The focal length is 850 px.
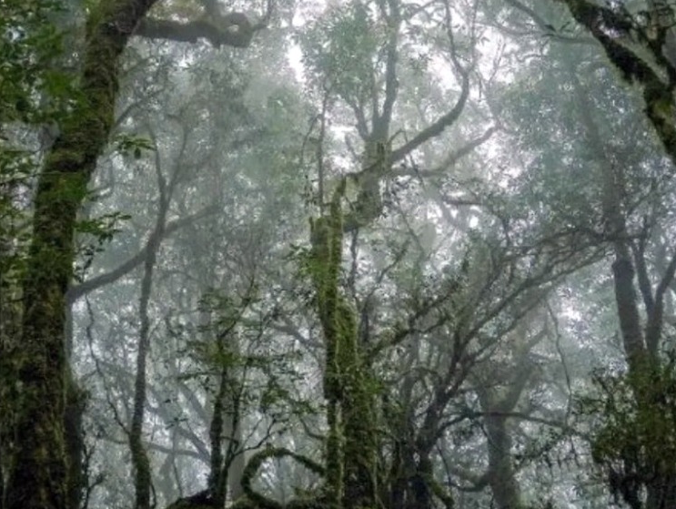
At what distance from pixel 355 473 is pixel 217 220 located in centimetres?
1524

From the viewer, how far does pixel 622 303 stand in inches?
647

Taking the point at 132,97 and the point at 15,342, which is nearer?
the point at 15,342

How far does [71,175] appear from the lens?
6.03 m

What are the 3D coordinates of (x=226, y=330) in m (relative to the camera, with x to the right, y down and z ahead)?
(-1.09, 0.75, 8.31)

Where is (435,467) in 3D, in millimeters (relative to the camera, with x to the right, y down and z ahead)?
(2405, 5255, 20966)

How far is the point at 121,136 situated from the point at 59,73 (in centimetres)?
88

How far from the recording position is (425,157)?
2929 cm

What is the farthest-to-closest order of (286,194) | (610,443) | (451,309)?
1. (286,194)
2. (451,309)
3. (610,443)

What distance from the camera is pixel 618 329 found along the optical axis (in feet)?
88.2

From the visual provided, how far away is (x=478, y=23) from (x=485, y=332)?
9.70 meters

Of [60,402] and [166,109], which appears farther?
[166,109]

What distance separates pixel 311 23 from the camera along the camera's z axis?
21897 mm

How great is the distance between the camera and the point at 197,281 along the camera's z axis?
23.6 metres

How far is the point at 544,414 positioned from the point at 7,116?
20.6 metres

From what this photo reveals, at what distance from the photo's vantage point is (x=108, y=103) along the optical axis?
9.31 metres

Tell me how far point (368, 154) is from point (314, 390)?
1006 centimetres

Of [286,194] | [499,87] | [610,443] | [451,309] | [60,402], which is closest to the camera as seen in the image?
[60,402]

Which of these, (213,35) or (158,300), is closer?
(213,35)

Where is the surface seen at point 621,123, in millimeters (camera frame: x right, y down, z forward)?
(7186, -3316, 21458)

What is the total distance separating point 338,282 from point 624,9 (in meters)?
4.54

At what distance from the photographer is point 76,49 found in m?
13.8

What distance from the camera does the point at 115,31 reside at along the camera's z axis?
986cm
